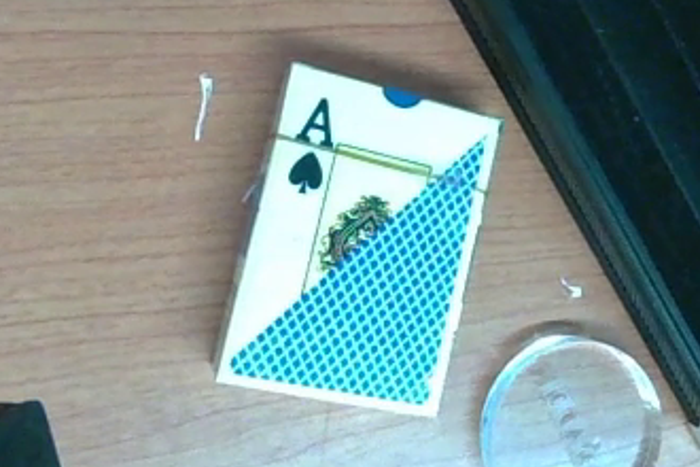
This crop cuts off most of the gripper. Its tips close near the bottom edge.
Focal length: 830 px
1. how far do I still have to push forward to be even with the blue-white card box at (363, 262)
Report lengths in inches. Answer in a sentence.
I'd say 5.0 inches.
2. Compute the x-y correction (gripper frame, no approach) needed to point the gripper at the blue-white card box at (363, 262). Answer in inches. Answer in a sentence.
Move 0.8 inches to the left and 2.1 inches down.
